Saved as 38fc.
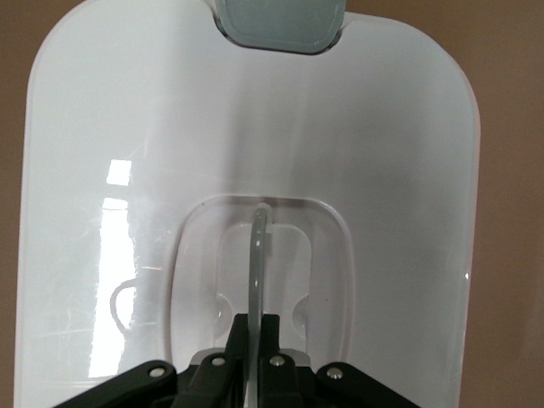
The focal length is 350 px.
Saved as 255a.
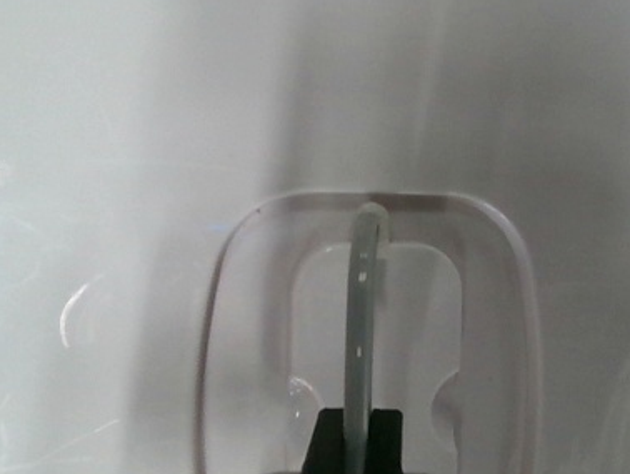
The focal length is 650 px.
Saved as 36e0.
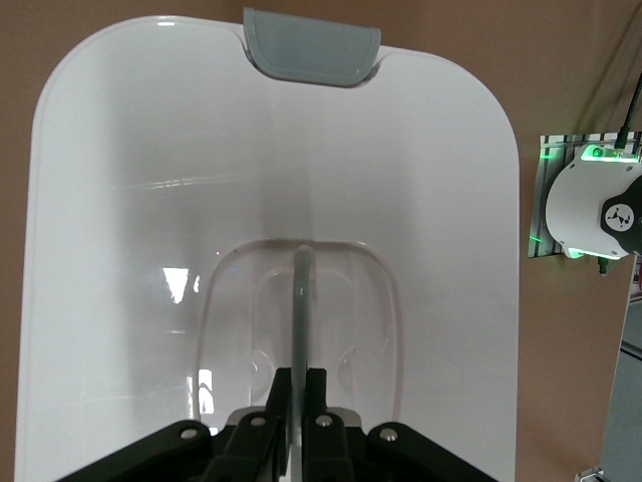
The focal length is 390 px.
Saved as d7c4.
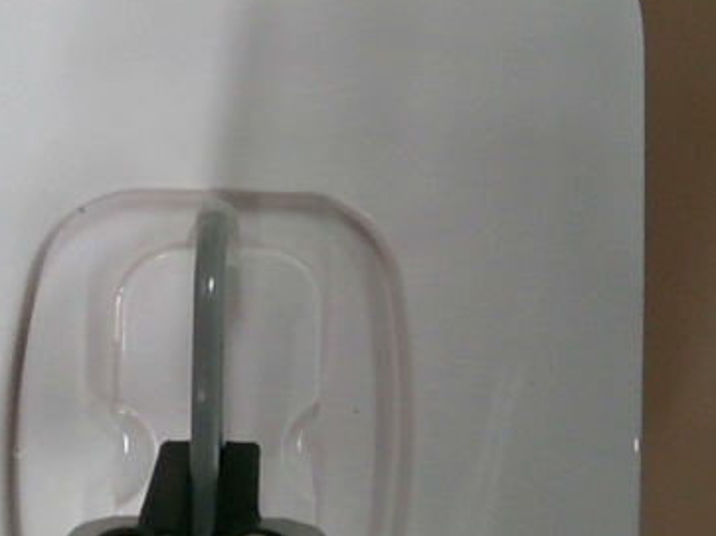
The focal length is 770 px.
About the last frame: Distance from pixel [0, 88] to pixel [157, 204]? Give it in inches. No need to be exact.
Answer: around 2 in
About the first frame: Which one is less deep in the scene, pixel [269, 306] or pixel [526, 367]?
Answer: pixel [269, 306]
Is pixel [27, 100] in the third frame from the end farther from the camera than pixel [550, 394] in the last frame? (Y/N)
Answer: N
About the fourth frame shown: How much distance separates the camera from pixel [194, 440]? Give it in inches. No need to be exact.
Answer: around 6 in
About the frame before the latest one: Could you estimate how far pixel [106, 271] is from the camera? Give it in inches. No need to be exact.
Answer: around 7 in
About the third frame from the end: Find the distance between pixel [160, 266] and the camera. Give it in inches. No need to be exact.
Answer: around 8 in
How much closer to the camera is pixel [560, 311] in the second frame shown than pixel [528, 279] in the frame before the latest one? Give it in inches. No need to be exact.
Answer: 17 in
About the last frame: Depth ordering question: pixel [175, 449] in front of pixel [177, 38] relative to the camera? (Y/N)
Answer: Y
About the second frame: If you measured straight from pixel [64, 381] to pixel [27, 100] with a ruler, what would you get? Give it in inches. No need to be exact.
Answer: around 3 in
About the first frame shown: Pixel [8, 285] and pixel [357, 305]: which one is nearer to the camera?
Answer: pixel [357, 305]
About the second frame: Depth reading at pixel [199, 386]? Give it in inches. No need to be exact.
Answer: around 8 in
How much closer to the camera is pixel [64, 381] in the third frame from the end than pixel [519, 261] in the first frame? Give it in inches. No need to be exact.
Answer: 7 in
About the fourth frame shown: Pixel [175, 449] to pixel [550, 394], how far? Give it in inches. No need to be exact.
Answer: around 5 in
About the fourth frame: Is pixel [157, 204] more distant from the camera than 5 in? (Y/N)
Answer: Y
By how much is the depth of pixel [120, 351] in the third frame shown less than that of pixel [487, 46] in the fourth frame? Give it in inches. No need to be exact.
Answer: 1 in
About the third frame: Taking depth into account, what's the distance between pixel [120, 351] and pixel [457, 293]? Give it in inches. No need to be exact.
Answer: around 7 in
